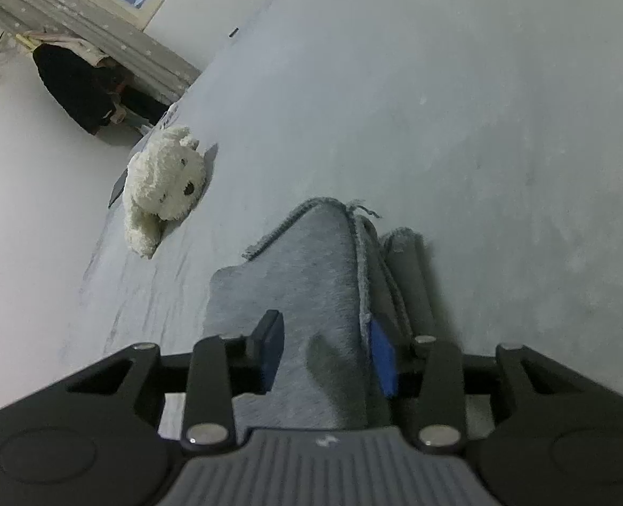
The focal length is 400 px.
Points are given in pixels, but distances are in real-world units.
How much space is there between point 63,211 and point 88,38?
3.554 feet

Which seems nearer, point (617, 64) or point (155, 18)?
point (617, 64)

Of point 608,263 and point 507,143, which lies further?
point 507,143

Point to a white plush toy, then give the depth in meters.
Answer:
(166,185), 0.585 meters

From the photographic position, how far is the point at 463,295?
0.617ft

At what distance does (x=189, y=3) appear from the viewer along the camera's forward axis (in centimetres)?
194.8

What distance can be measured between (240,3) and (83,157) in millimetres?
1291

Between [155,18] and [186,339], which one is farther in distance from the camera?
[155,18]

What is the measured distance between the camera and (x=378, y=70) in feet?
1.17

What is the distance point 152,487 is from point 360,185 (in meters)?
0.27

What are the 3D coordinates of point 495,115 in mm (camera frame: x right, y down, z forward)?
(116, -85, 220)

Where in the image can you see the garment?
[299, 275]

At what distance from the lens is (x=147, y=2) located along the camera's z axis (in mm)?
1937

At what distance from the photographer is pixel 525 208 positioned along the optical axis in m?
0.18

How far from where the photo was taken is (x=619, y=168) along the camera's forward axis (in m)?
0.14

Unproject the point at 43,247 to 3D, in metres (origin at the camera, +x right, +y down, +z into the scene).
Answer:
(-1.365, -0.005, 1.690)

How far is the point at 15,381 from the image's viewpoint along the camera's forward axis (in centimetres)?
135.1

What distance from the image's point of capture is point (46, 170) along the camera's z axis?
182.3 centimetres

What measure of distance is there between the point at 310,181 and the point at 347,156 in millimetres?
44
